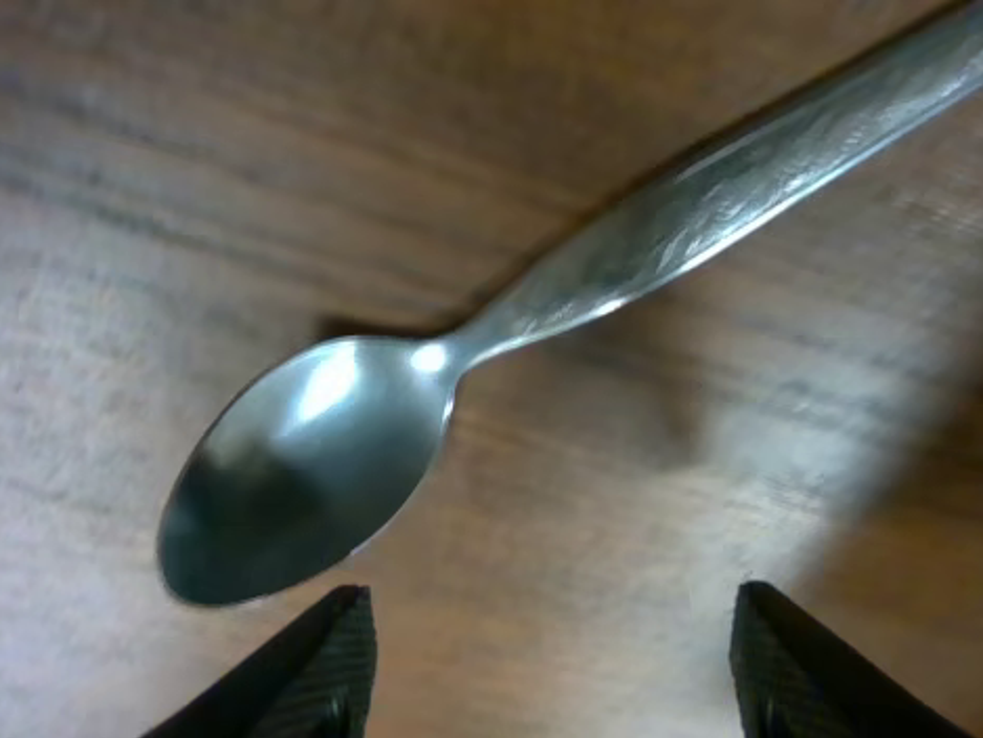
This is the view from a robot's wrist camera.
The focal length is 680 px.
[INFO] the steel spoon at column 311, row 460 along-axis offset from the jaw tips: 1.3 centimeters
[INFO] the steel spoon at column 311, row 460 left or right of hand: left
